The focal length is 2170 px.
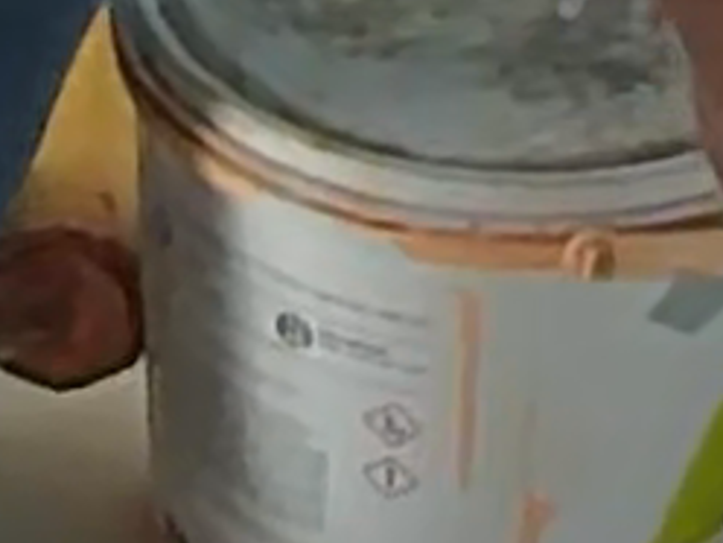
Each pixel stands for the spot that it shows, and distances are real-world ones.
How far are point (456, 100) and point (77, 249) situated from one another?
0.154 meters

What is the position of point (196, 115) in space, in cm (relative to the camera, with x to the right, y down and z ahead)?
(-3.6, -3.4, 47.0)

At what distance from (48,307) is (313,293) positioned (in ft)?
0.398

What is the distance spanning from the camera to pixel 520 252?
454 millimetres

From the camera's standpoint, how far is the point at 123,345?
0.597m

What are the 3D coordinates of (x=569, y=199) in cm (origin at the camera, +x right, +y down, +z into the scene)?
(4.2, -1.4, 44.7)

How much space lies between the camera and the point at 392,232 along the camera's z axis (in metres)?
0.457

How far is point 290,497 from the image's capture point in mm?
529

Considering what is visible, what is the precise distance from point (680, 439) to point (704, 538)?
4.2 centimetres

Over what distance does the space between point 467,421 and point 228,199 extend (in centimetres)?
7.4

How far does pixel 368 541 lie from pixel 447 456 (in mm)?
38

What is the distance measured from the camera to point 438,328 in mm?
475

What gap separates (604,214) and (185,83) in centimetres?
9.7

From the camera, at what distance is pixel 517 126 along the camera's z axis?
467mm

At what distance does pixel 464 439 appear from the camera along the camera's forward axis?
49.5 centimetres

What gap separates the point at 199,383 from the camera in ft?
1.771

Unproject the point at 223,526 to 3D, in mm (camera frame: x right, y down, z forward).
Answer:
(-35, 66, 557)

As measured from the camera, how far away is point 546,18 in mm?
497
